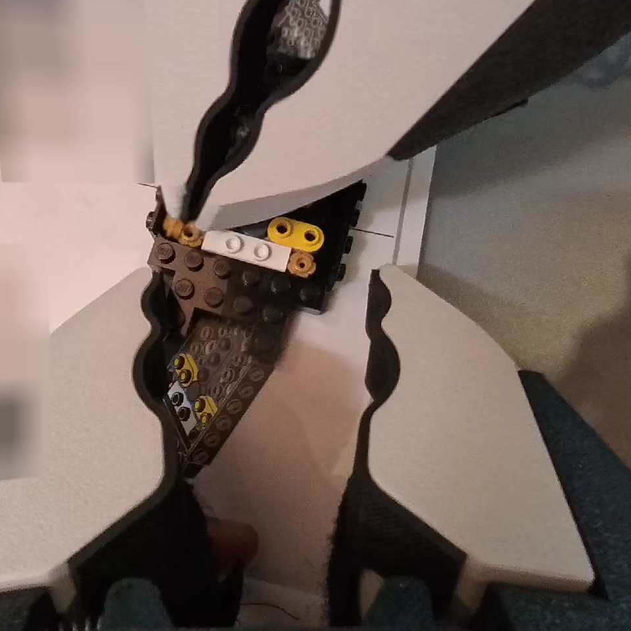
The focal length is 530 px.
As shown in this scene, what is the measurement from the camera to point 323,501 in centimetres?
13.9

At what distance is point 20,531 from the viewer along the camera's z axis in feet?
0.210

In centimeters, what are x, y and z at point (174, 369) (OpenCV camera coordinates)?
(-3.9, 1.4, 13.9)

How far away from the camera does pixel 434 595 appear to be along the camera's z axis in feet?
0.227

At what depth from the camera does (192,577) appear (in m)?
0.114

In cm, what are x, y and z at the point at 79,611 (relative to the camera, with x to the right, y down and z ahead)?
(-2.9, 3.6, 6.3)

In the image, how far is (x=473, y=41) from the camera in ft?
0.289

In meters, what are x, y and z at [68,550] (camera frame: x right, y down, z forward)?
(-0.031, 0.029, 0.063)

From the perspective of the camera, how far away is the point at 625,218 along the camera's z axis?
0.172 meters

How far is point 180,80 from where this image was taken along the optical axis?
10.3 centimetres

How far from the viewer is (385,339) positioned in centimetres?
10.1

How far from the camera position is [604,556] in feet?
0.220
